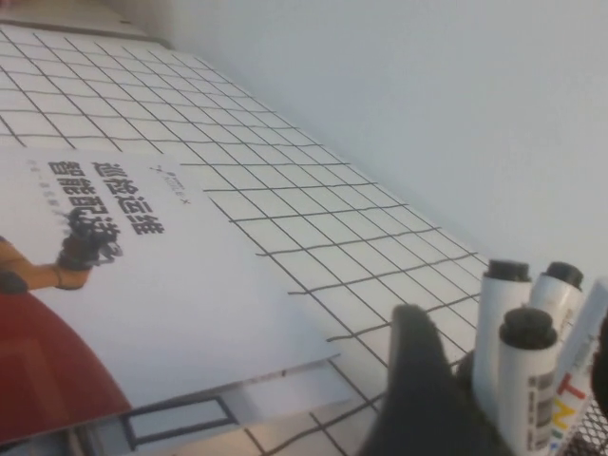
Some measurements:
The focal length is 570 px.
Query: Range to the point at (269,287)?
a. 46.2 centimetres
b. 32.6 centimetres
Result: b. 32.6 centimetres
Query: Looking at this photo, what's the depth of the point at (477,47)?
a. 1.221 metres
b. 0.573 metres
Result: b. 0.573 metres
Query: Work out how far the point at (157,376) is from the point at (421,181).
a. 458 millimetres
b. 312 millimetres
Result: a. 458 millimetres
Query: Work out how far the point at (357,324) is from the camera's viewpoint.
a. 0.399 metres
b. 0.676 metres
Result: a. 0.399 metres
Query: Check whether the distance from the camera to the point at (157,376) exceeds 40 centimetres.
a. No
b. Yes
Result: a. No
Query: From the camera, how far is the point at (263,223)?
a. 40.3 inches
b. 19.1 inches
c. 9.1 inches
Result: b. 19.1 inches
